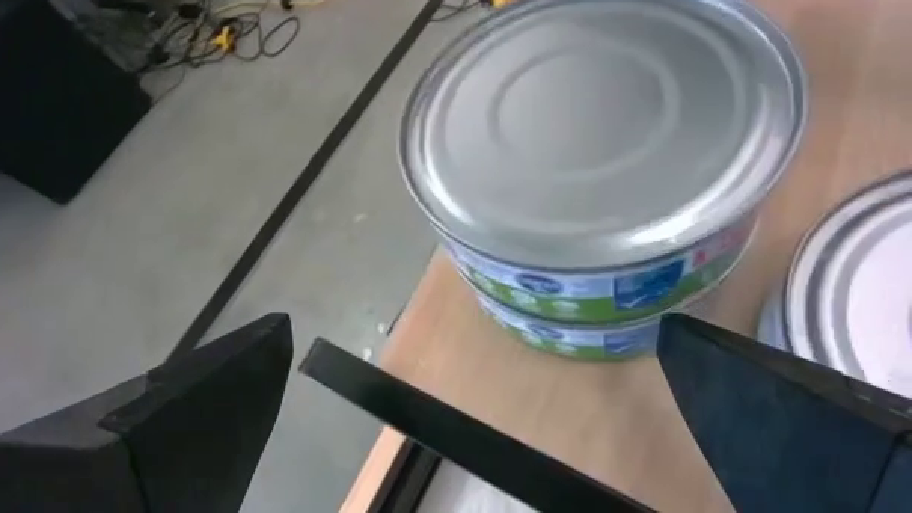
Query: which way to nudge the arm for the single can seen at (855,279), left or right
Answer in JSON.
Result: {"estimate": "right"}
